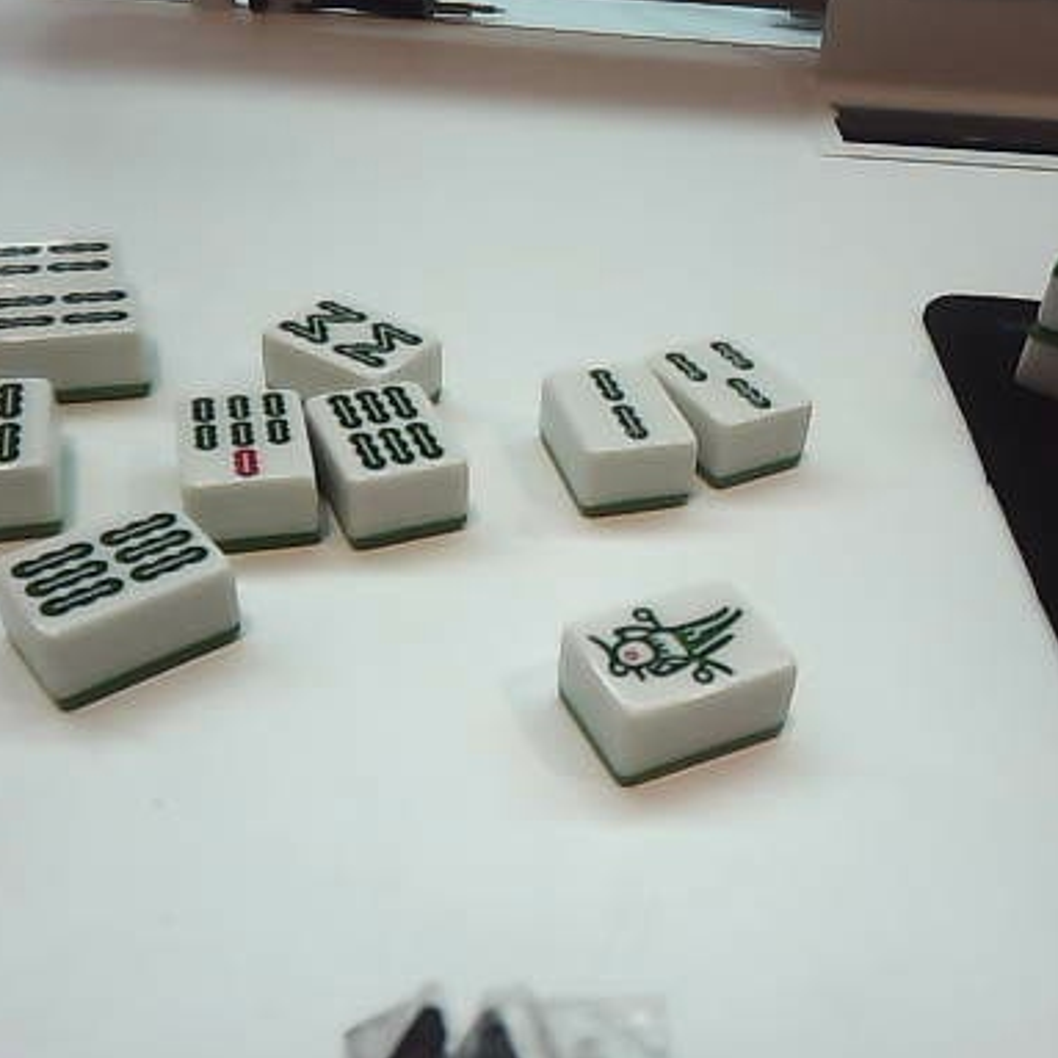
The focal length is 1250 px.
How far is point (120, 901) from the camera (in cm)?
23.7
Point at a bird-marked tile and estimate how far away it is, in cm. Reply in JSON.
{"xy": [680, 680], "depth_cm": 26.3}
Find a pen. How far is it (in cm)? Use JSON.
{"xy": [366, 6], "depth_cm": 68.9}
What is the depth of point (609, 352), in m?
0.417
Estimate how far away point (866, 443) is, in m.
0.382
